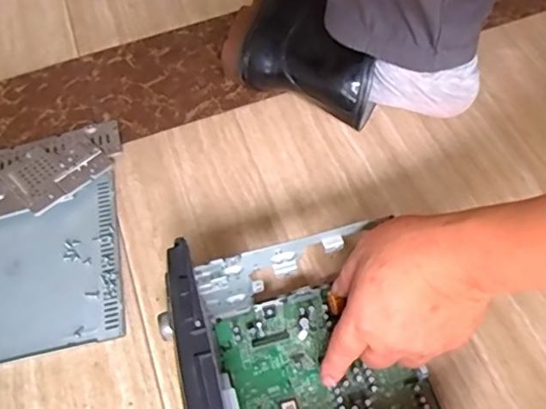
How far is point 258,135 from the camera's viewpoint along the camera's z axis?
594mm

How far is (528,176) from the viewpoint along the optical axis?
1.776ft

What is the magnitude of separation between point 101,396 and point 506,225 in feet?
1.136

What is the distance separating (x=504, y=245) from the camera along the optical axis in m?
0.303

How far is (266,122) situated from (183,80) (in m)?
0.116

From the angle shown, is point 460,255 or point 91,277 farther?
point 91,277

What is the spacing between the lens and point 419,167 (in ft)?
1.829

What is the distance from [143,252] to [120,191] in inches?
3.12

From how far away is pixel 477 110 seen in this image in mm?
590

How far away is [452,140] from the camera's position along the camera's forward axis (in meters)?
0.572

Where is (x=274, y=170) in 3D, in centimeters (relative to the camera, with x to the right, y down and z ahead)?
(0.1, -3.5, 56.9)

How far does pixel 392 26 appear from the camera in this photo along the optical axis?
0.496 m

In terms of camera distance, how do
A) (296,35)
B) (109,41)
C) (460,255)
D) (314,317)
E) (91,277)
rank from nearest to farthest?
(460,255)
(314,317)
(91,277)
(296,35)
(109,41)

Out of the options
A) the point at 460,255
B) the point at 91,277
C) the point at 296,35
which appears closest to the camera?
the point at 460,255

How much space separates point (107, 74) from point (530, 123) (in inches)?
18.57

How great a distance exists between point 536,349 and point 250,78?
37.1 cm

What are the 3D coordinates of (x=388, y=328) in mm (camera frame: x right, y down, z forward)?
(74, 80, 359)

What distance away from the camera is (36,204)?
1.790 ft

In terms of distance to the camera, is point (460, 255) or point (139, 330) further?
point (139, 330)

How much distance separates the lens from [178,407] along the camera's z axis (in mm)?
451

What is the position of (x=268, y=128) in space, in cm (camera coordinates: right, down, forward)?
(-0.5, -8.1, 59.8)

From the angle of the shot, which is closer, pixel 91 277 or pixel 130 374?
pixel 130 374

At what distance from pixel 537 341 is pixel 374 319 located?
18.4 cm
